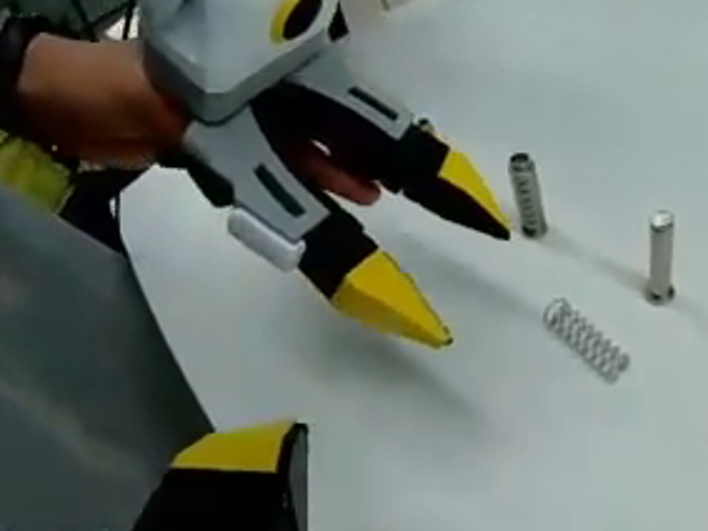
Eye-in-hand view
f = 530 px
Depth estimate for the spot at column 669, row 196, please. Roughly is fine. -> 292 millimetres
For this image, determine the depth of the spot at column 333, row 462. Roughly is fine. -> 269 millimetres
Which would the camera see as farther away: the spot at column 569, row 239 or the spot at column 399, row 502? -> the spot at column 569, row 239
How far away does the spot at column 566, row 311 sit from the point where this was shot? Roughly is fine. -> 267 millimetres
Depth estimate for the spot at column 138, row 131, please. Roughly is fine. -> 221 millimetres
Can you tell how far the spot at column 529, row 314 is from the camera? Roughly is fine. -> 281 millimetres
